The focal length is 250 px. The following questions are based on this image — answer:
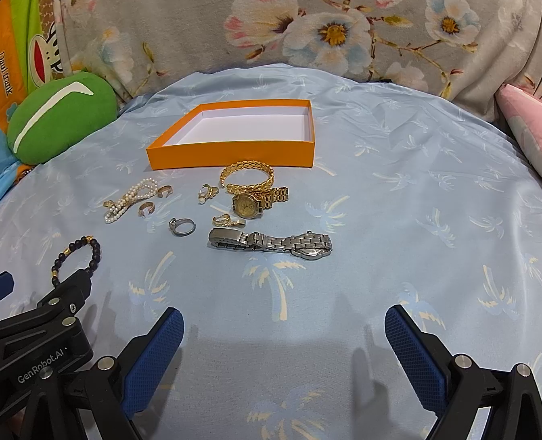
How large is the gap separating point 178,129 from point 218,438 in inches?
15.34

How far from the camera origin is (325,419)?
93 millimetres

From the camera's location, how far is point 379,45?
470 millimetres

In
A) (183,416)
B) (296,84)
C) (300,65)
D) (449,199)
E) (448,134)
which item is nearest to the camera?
(183,416)

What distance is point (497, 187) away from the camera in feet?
0.846

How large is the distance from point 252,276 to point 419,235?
14.5 centimetres

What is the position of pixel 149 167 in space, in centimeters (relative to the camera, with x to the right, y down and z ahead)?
(-16.4, -7.3, 30.6)

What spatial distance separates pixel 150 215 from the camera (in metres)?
0.225

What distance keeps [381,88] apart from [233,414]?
2.099 ft

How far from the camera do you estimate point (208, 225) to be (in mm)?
209

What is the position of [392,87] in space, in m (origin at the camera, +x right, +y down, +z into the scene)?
(0.302, -0.348, 0.521)

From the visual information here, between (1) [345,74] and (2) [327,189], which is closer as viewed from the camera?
(2) [327,189]

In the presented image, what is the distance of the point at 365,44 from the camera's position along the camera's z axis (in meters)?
0.476

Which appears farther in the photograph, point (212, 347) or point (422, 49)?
point (422, 49)

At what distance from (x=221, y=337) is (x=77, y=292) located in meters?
0.092

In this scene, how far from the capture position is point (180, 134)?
0.365 m

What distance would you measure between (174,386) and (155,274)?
0.086 metres

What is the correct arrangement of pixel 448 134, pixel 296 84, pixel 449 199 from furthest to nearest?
pixel 296 84 → pixel 448 134 → pixel 449 199

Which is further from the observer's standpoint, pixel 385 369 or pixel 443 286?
pixel 443 286

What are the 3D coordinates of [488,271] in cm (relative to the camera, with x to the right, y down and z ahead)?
(18.7, 3.9, 15.1)

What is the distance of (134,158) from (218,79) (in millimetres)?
306

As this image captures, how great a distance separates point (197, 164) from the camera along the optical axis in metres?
0.290

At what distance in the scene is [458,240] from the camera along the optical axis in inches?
7.11
